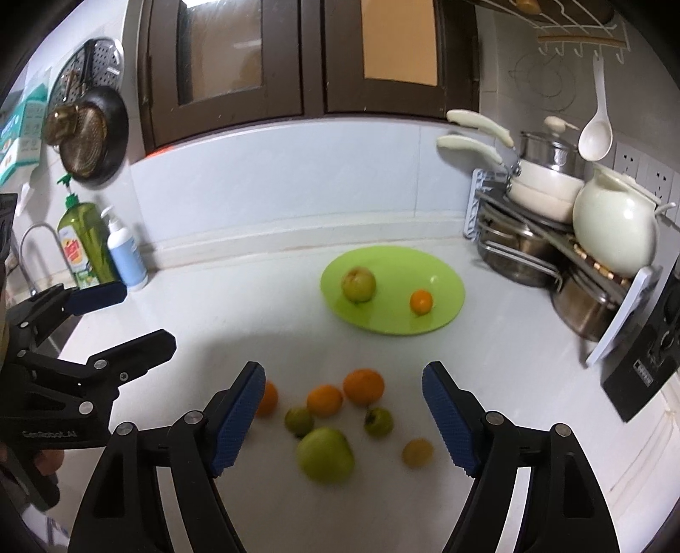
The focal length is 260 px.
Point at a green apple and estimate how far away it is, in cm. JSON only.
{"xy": [324, 454], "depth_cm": 17.1}
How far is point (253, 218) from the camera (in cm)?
47.5
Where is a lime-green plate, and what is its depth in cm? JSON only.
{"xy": [402, 271], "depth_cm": 43.4}
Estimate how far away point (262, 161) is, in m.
0.41
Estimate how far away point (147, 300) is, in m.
0.40
